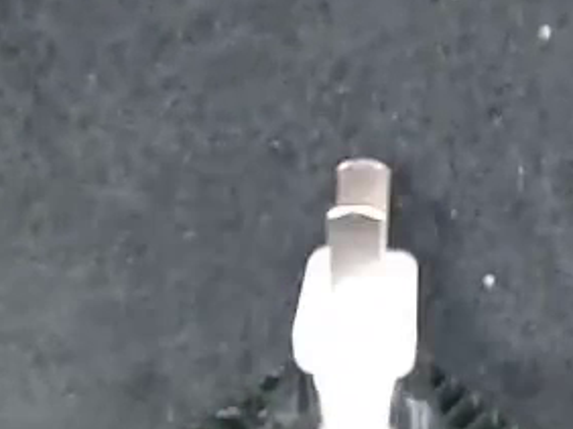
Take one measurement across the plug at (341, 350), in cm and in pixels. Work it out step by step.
Real size ≈ 1.6 cm
Edge pixels: (293, 350), (415, 350)
Size in pixels = 415 − 293 = 122 px
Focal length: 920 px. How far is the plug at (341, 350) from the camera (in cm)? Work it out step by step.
Distance from the camera = focal length × real size ÷ size in pixels = 920 × 1.6 ÷ 122 = 12.1 cm
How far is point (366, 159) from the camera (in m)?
0.121
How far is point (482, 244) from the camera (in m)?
0.126
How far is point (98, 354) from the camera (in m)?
0.138
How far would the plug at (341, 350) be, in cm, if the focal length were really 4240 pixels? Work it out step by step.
Distance from the camera = focal length × real size ÷ size in pixels = 4240 × 1.6 ÷ 122 = 55.6 cm
